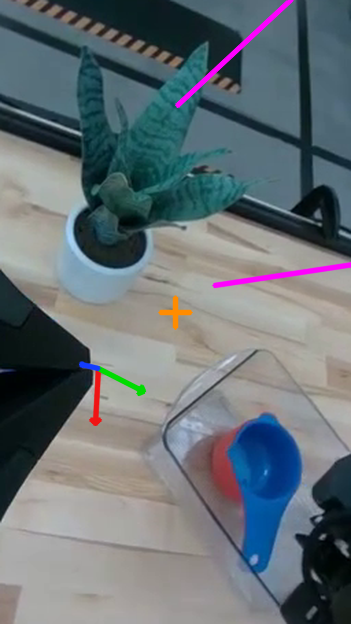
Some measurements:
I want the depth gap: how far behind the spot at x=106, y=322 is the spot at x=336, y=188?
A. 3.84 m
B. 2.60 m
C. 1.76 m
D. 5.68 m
C. 1.76 m

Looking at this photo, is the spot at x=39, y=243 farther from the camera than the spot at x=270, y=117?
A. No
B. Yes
A. No

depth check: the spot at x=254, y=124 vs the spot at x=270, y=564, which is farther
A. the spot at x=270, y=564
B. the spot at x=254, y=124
B. the spot at x=254, y=124

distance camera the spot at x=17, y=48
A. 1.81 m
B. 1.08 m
A. 1.81 m

